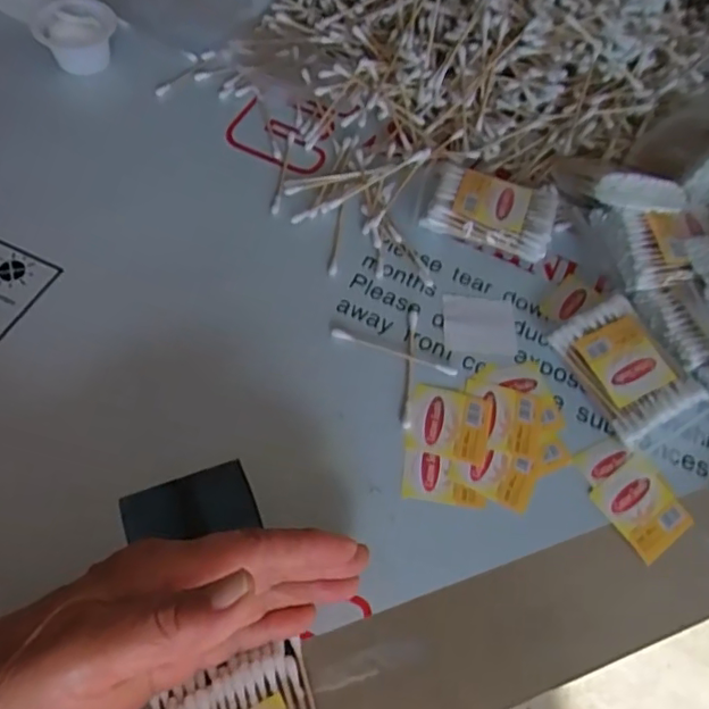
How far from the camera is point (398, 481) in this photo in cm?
32.9

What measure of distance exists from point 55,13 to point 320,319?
277 millimetres

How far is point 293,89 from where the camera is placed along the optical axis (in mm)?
449

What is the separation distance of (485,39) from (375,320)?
21.9 cm

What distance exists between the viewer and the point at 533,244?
384 mm

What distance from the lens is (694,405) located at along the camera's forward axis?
1.167ft

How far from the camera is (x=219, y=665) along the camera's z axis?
0.886 feet

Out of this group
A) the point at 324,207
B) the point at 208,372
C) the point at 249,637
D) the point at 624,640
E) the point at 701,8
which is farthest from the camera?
the point at 701,8

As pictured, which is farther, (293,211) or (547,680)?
(293,211)

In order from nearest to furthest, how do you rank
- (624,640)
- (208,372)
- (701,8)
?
(624,640) → (208,372) → (701,8)

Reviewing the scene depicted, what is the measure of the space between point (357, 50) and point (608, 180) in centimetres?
20.6

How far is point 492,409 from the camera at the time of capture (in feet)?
1.151

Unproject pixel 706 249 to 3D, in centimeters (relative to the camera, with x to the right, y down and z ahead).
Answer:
(20.0, -6.0, 36.6)

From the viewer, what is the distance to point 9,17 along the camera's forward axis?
449mm

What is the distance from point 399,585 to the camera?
30.0cm

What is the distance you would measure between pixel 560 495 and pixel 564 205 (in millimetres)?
197

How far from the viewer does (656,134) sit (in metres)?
0.426

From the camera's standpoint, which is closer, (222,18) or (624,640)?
(624,640)

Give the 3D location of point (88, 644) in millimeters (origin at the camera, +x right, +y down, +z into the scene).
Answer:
(-82, 89, 198)

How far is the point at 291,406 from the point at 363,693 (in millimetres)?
141

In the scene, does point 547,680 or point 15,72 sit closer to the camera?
point 547,680

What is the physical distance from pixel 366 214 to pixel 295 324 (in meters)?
0.093

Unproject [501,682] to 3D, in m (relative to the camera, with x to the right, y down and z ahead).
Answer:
(0.065, 0.144, 0.283)
